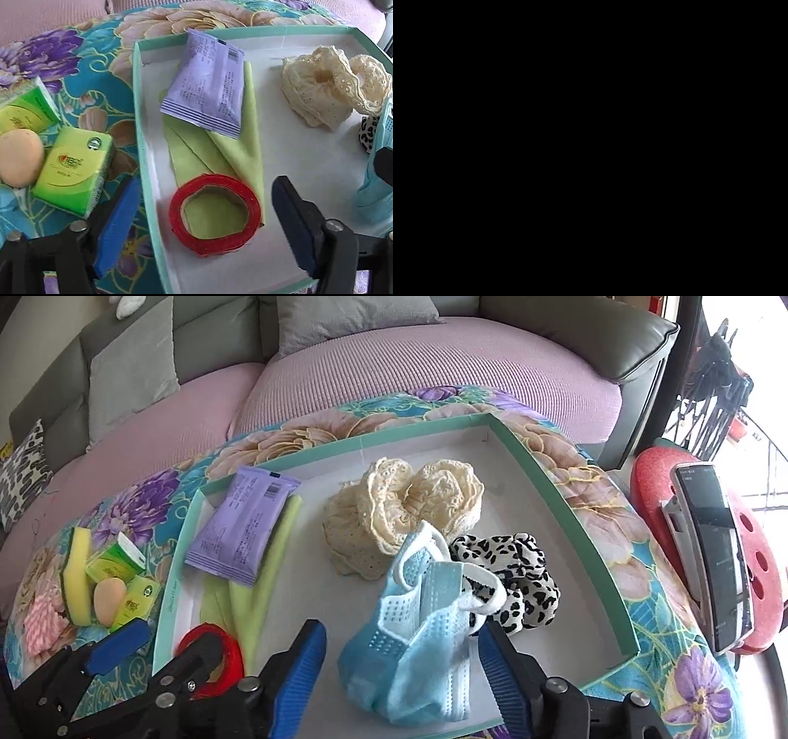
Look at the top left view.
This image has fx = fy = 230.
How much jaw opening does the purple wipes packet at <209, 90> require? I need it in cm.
5.6 cm
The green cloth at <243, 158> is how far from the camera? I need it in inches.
6.3 in
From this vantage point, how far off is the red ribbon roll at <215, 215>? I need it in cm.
14.7 cm
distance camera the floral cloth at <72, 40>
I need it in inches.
10.4 in
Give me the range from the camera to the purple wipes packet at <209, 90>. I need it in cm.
18.0 cm
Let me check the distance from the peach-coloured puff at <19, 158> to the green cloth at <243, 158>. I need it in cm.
17.7 cm
